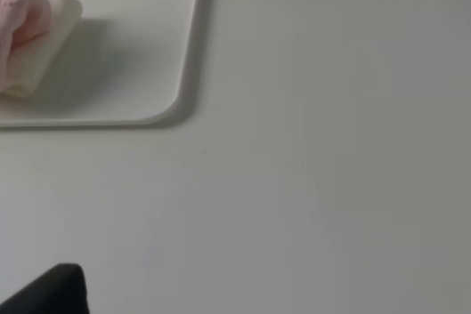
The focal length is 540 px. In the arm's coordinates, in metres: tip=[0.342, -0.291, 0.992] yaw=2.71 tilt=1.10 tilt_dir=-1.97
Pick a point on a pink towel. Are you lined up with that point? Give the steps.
Pink towel: at (21, 6)
Spot straight below the gripper: below the image
Error right in the image ≈ -0.217 m
Error up in the image ≈ 0.330 m
Image right, in the arm's axes = (cos(yaw), sin(yaw)) = (cos(2.71), sin(2.71)) = (-0.908, 0.418)
Image up, in the arm's axes = (-sin(yaw), cos(yaw)) = (-0.418, -0.908)
Move = error right × image right + error up × image up = -0.217 × (-0.908, 0.418) + 0.330 × (-0.418, -0.908) = (0.059, -0.390) m
Goal = tip + move = (0.342, -0.291) + (0.059, -0.390) = (0.401, -0.681) m
Length of the move = √(0.059² + (-0.390)²) = 0.394 m
Lined up (within 0.02 m)? 0.394 ≥ 0.02, so no
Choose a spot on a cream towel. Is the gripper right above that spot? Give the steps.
Cream towel: at (29, 63)
Spot straight below the gripper: below the image
Error right in the image ≈ -0.227 m
Error up in the image ≈ 0.315 m
Image right, in the arm's axes = (cos(yaw), sin(yaw)) = (cos(2.71), sin(2.71)) = (-0.908, 0.418)
Image up, in the arm's axes = (-sin(yaw), cos(yaw)) = (-0.418, -0.908)
Move = error right × image right + error up × image up = -0.227 × (-0.908, 0.418) + 0.315 × (-0.418, -0.908) = (0.074, -0.381) m
Goal = tip + move = (0.342, -0.291) + (0.074, -0.381) = (0.416, -0.672) m
Length of the move = √(0.074² + (-0.381)²) = 0.388 m
Lined up (within 0.02 m)? 0.388 ≥ 0.02, so no
